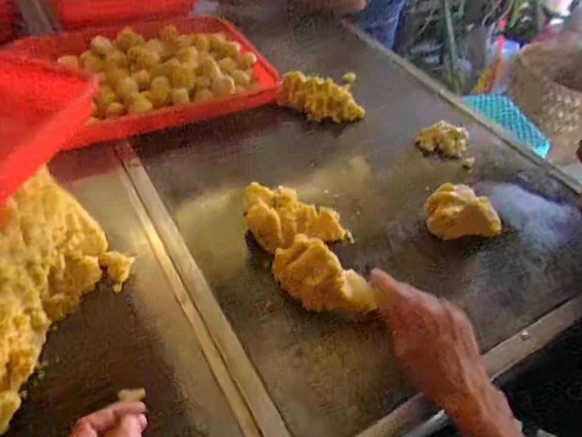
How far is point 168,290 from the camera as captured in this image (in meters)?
0.530

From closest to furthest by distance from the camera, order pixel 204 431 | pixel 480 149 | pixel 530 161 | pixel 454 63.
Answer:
pixel 204 431 < pixel 530 161 < pixel 480 149 < pixel 454 63

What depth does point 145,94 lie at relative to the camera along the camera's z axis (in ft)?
2.353

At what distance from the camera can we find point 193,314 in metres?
0.509

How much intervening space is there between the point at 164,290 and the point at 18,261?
0.508 feet

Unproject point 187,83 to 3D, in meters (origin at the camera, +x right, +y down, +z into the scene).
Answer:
(-0.164, -0.214, 0.723)

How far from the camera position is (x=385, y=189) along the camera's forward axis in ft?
2.622

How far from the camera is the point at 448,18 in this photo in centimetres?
195.4

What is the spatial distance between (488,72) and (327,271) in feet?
6.202

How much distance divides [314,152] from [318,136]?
0.029m

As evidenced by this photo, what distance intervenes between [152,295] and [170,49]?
18.89 inches

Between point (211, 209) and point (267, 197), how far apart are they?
279 mm

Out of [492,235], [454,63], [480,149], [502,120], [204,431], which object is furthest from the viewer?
[454,63]

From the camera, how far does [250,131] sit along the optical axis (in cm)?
78.9

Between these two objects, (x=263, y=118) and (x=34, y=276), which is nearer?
(x=34, y=276)

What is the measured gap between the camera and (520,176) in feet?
2.485

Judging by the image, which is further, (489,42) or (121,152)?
(489,42)

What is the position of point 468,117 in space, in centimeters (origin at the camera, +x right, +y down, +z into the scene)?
(33.4, -19.0, 85.3)

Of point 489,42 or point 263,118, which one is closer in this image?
point 263,118

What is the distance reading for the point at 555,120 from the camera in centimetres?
170.3

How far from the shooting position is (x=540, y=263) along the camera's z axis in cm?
58.7

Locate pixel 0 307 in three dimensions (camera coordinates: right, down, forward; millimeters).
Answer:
(-263, 81, 412)

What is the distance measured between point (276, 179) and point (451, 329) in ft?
1.544
